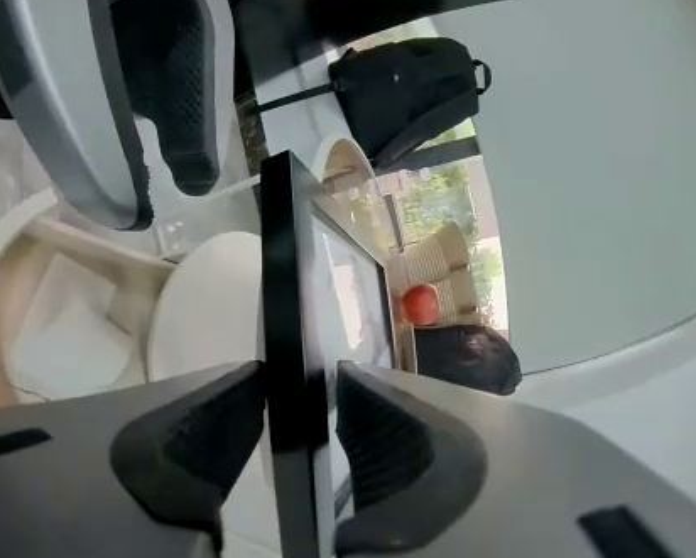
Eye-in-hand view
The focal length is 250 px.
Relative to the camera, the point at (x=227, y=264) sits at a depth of 0.416 m.
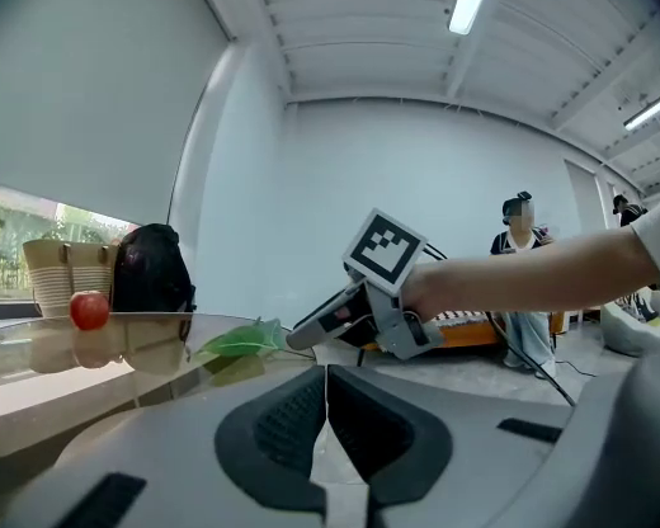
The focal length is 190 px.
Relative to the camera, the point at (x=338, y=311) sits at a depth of 0.202 m.
